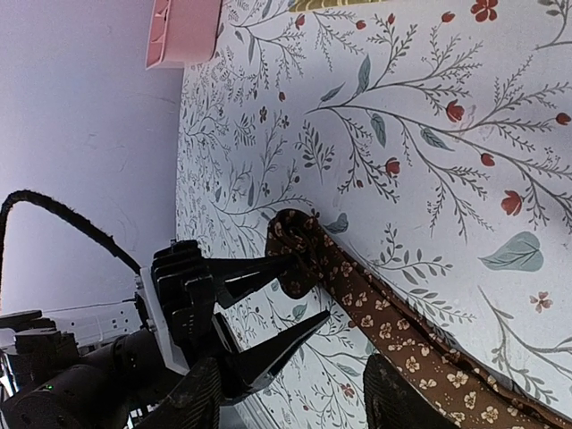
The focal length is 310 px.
the fabric at x=453, y=382 separation from fingertips:
11.2 cm
